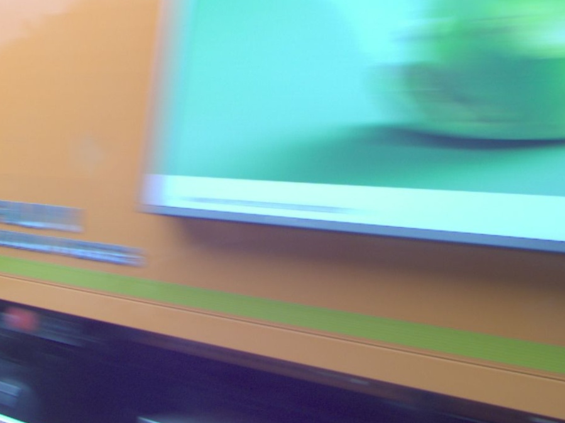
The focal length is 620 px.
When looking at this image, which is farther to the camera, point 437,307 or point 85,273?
point 85,273

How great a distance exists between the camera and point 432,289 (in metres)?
1.36

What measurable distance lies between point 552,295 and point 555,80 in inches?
13.5

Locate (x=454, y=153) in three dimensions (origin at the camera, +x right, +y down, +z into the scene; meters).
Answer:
(0.30, -0.10, 1.19)

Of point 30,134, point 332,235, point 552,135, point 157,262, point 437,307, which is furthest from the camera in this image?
point 30,134

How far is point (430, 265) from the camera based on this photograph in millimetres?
1169

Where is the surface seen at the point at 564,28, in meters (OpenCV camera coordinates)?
(0.52, -0.33, 1.28)

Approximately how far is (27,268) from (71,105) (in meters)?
0.47

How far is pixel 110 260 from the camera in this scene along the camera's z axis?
167cm

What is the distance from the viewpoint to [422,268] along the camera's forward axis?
1.18 metres

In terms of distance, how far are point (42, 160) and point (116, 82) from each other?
33cm

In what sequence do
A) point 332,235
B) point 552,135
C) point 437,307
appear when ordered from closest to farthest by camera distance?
point 552,135
point 332,235
point 437,307

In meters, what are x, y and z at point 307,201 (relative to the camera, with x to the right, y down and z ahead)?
(0.05, -0.02, 1.43)

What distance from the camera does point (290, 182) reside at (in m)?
1.54

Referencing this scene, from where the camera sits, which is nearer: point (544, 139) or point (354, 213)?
point (544, 139)

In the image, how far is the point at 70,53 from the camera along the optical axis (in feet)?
5.52

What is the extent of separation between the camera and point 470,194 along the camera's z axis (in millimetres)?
1234

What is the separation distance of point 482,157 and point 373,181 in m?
0.27

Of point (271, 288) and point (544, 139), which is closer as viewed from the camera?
point (544, 139)

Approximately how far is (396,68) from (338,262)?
375mm

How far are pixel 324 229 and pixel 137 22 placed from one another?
0.67 meters

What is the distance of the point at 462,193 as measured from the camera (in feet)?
3.91

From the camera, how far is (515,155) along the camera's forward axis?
1.19 meters
